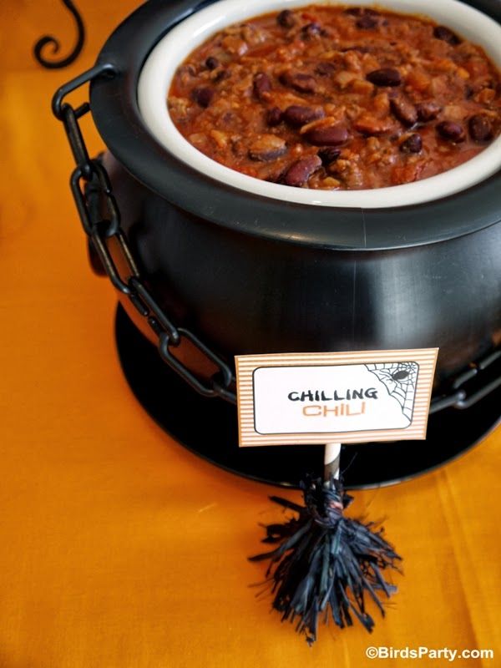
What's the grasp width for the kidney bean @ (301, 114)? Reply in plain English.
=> 0.8 cm
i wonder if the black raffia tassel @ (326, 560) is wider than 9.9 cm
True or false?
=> False.
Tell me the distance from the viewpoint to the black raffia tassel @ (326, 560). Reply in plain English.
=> Roughly 43.9 cm.
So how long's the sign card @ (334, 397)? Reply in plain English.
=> I'd say 6.9 cm.
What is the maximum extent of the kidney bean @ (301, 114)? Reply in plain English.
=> I make the kidney bean @ (301, 114) about 1.6 cm.
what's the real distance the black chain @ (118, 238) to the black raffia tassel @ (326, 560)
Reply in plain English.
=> 15.0 cm or so.
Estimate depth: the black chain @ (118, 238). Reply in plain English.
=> Estimated at 44.2 cm.
